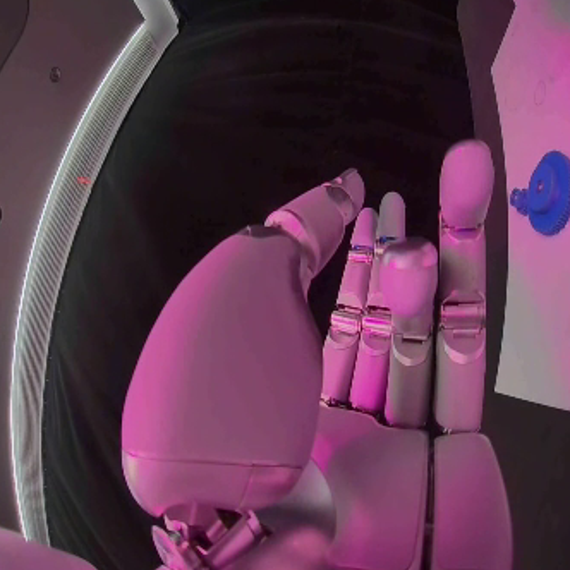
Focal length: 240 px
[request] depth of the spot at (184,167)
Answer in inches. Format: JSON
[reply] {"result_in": 27.3}
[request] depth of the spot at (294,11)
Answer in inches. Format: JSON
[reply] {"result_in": 27.2}
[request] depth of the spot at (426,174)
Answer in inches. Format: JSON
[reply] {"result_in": 17.7}
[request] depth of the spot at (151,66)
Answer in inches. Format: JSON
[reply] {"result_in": 37.6}
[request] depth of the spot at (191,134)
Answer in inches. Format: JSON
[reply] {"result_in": 28.2}
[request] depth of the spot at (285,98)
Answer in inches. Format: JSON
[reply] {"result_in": 24.3}
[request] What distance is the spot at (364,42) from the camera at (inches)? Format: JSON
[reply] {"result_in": 22.2}
